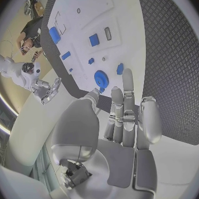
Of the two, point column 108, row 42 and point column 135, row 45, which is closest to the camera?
point column 135, row 45
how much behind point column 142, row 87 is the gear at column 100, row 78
2.4 inches
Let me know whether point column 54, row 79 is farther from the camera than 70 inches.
no
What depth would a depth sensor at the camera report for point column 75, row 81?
16.3 inches
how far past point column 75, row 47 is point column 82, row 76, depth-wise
4.2 inches
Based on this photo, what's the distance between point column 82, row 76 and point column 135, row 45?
10.2 inches
